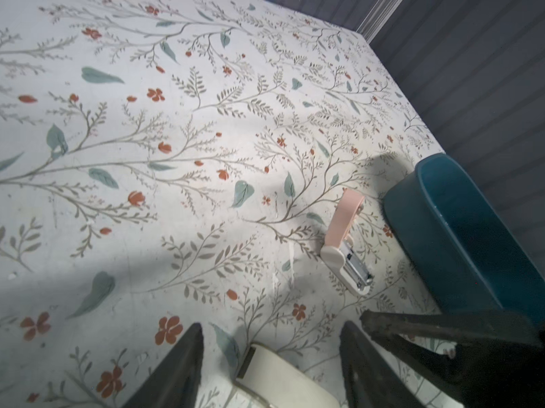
Of the two, the point at (x=6, y=344) and the point at (x=489, y=80), the one nearest the camera is the point at (x=6, y=344).
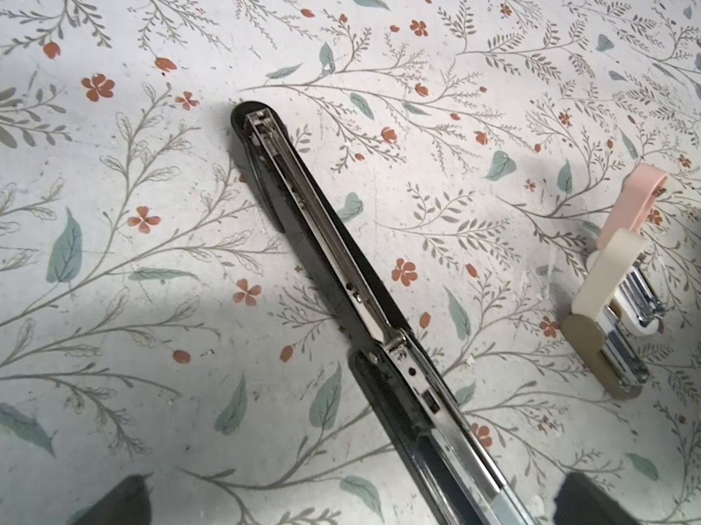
Of the two, the point at (x=510, y=214) and the point at (x=328, y=442), the one nearest the camera is the point at (x=328, y=442).
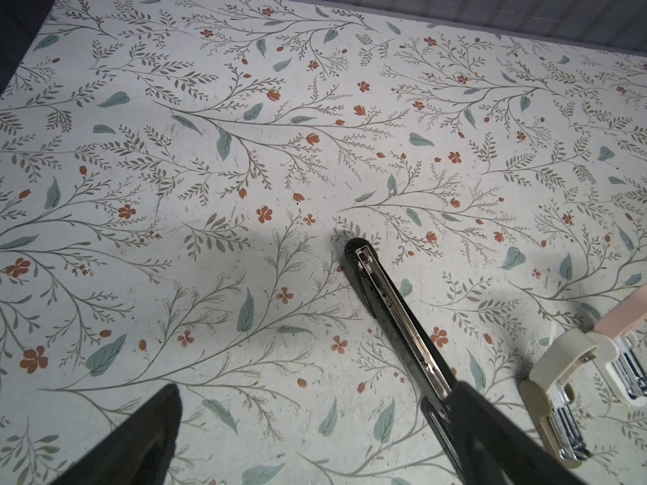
Of the two, the point at (x=206, y=418) and the point at (x=265, y=146), the one nearest the camera is the point at (x=206, y=418).
